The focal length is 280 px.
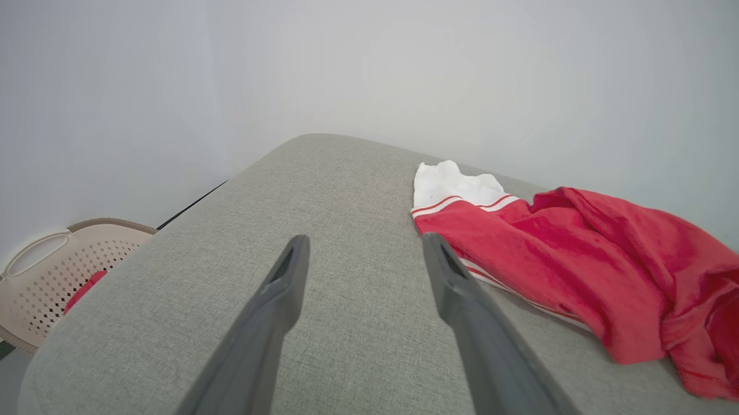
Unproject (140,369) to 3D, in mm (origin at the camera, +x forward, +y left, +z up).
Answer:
(186, 156, -116)

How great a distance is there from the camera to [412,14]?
51.0 centimetres

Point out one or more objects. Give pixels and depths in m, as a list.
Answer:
- shirt [578,259]: 0.247 m

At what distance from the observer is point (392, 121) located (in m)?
0.634

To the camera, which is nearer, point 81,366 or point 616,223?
point 81,366

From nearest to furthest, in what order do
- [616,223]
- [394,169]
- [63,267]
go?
1. [616,223]
2. [394,169]
3. [63,267]

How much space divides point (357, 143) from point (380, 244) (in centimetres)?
26.2

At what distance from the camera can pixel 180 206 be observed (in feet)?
2.529

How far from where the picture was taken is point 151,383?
18.1cm

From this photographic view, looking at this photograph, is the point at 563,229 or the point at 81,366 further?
the point at 563,229

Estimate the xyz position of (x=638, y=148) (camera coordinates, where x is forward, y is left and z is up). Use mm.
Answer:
(535, -528, 102)

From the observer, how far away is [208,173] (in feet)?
2.723

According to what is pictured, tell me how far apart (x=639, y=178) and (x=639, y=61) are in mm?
237

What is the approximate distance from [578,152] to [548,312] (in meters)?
0.465

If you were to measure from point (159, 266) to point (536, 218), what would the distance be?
0.359 meters

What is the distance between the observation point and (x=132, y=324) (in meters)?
0.206

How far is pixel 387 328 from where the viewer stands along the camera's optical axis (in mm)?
224

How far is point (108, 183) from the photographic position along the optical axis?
56.2 centimetres
